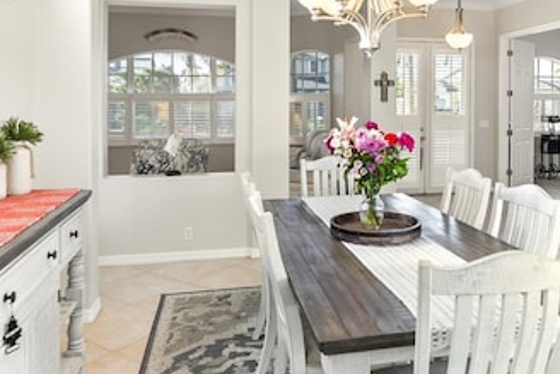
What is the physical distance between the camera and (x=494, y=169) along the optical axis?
24.2 feet

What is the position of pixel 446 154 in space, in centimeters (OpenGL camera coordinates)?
(250, 50, -739)

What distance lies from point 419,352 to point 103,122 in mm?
3220

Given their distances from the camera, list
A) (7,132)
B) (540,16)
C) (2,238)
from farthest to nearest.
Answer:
(540,16) → (7,132) → (2,238)

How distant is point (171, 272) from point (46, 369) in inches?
85.1

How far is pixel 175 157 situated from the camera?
456 cm

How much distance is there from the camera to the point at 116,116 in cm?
748

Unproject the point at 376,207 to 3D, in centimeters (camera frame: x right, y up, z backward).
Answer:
(51, -10, -266)

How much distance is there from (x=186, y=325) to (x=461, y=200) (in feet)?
5.90

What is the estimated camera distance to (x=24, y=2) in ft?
9.40

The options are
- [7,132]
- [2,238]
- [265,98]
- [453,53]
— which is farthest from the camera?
[453,53]

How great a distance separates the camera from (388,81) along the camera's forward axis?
6.84m

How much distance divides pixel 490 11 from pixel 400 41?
150cm

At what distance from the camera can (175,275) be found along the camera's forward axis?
4147 mm

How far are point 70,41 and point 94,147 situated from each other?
0.69 metres

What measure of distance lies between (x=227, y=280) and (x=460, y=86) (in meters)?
5.01

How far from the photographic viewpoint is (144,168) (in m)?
4.49

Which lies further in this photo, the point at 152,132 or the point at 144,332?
the point at 152,132

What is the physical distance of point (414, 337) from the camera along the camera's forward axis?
1.39m

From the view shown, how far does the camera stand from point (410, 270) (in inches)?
73.3

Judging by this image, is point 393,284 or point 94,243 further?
point 94,243

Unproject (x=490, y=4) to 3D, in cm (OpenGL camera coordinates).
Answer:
(309, 267, -692)

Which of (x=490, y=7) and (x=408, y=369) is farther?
(x=490, y=7)
